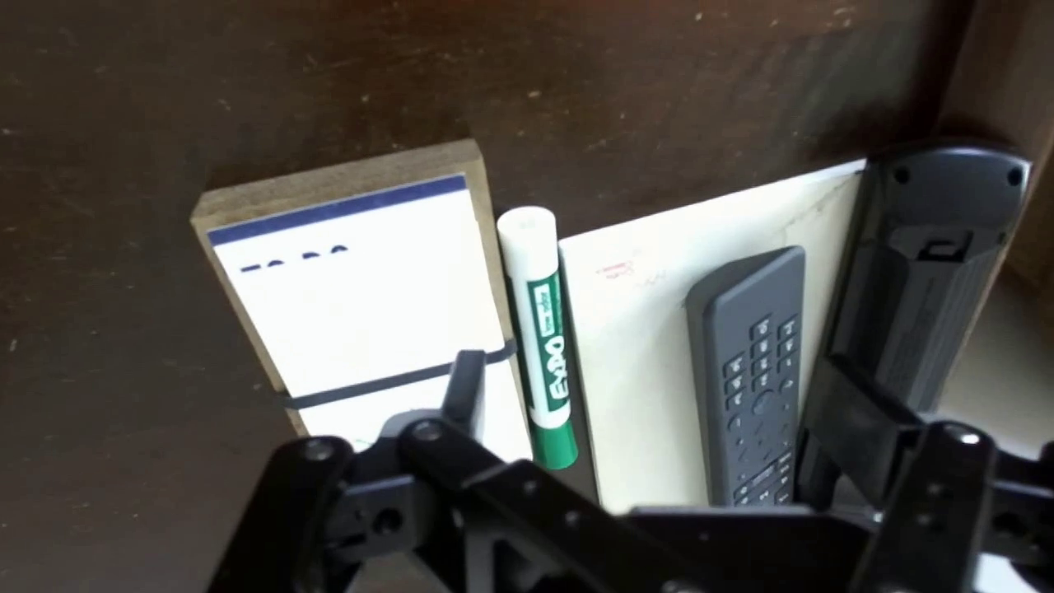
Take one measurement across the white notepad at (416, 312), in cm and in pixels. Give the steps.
Actual span ≈ 7.9 cm
Edges: (251, 342), (506, 296)
Span in the image = √((506 − 251)² + (342 − 296)²) = 259 px
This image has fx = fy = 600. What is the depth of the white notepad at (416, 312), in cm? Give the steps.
Depth = focal length × actual span / span in the image = 600 × 7.9 / 259 = 18.3 cm
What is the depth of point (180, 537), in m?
0.25
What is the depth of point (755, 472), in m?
0.27
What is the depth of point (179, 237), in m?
0.18
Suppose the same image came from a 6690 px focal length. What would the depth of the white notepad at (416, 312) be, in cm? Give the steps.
Depth = focal length × actual span / span in the image = 6690 × 7.9 / 259 = 204.1 cm
